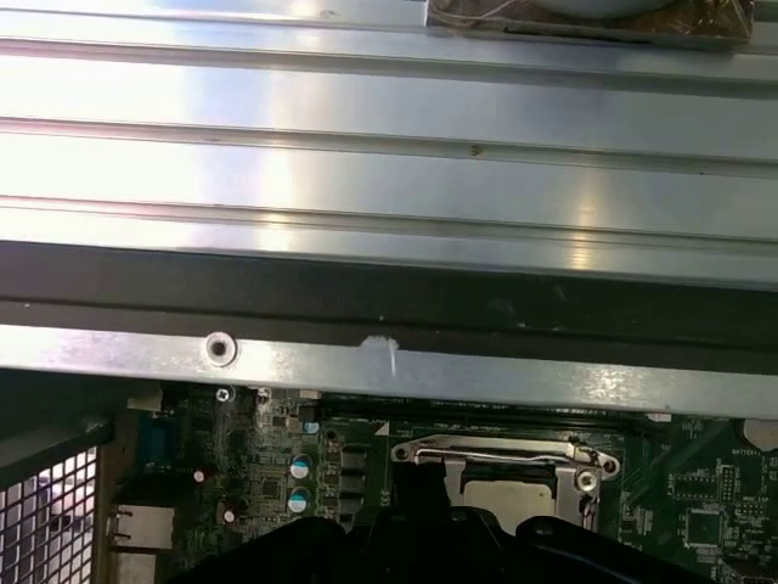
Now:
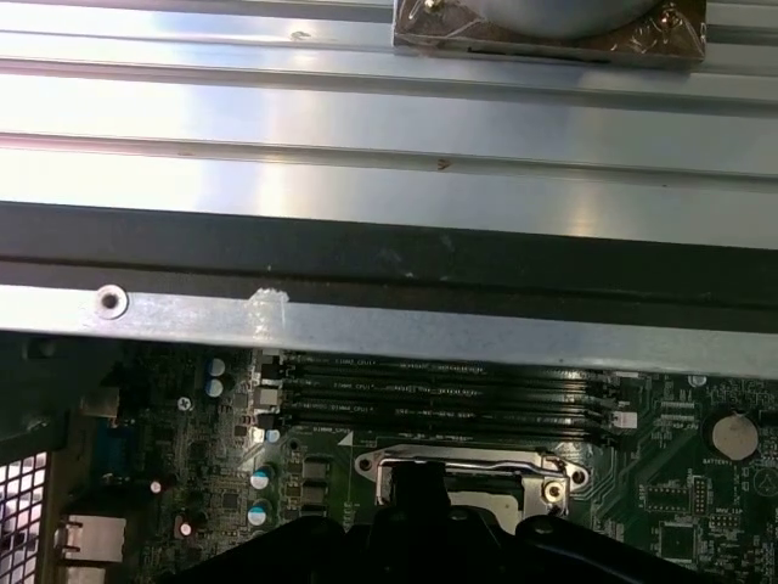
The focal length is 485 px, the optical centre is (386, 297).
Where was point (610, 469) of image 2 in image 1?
[641, 458]
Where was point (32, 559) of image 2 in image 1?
[87, 545]
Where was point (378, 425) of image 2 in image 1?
[414, 416]
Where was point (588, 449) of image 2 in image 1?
[621, 440]
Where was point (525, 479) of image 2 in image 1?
[559, 469]
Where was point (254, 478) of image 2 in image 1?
[294, 468]
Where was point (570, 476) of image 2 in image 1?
[602, 466]
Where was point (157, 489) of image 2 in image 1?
[200, 478]
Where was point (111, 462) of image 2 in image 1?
[153, 452]
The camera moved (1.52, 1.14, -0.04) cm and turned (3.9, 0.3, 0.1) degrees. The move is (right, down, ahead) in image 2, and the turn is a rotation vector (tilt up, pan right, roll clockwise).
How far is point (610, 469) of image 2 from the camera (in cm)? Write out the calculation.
Match in image 1: (641, 458)
Lens distortion: small
Without the rotation = (641, 458) rotated by (-3.9, -0.3, -0.1) degrees = (645, 495)
Shift in x = 645 - 610 = 35 px
Pixels from centre = 645 - 386 = 259 px
Depth = (focal length · move right - pixels from centre · move ahead) / shift = (485 · 1.52 - 259 · (-0.04)) / 35 = (737.2 - (-10.36)) / 35 = 747.56 / 35 = 21.4 cm
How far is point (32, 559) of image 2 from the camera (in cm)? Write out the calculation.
Match in image 1: (87, 545)
Lens distortion: small
Without the rotation = (87, 545) rotated by (-3.9, -0.3, -0.1) degrees = (72, 590)
Shift in x = 72 - 32 = 40 px
Pixels from centre = 72 - 386 = -314 px
Depth = (focal length · move right - pixels from centre · move ahead) / shift = (485 · 1.52 - (-314) · (-0.04)) / 40 = (737.2 - 12.56) / 40 = 724.64 / 40 = 18.1 cm
